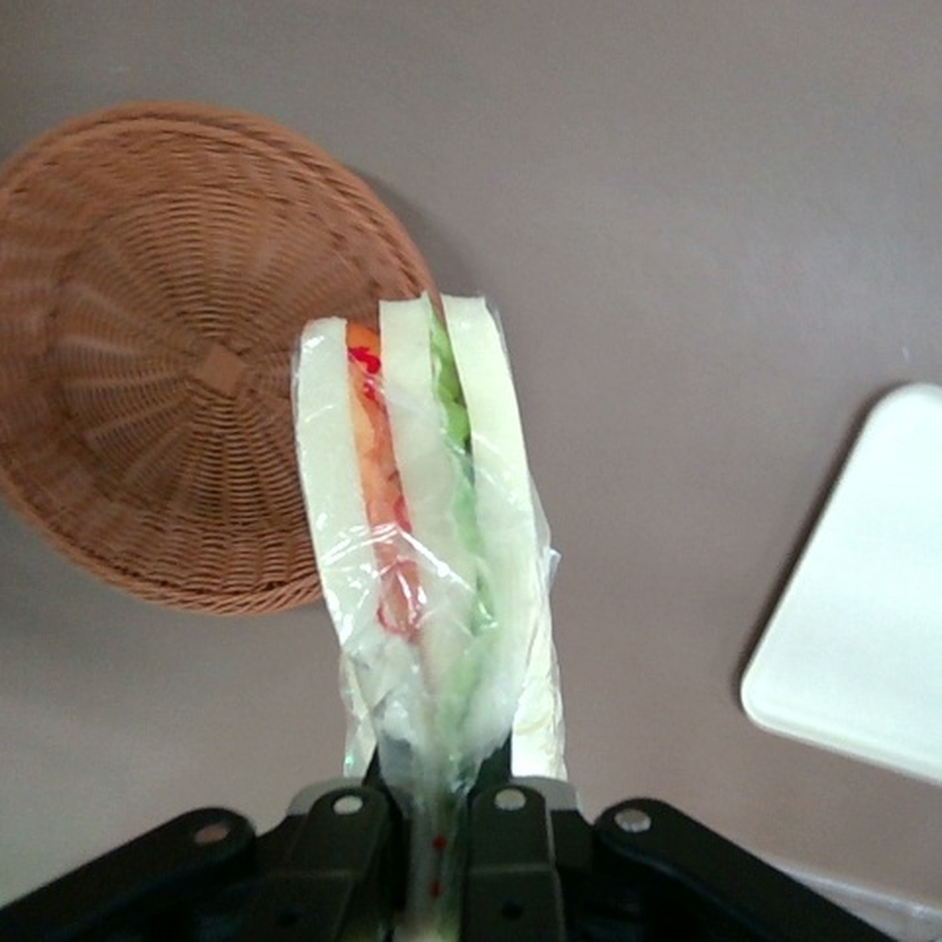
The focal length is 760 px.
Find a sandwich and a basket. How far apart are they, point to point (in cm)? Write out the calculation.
Sandwich: pixel (422, 552), depth ≈ 13.1 cm
Basket: pixel (140, 375), depth ≈ 47.3 cm
Offset in the image plane ≈ 24.9 cm
Depth offset = 47.3 − 13.1 = 34.2 cm
Total distance = √(offset in the image plane² + depth offset²) = √(24.9² + 34.2²) = 42.3 cm
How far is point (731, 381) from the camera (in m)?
0.49
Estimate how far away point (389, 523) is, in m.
0.13
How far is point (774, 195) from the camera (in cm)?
46.1
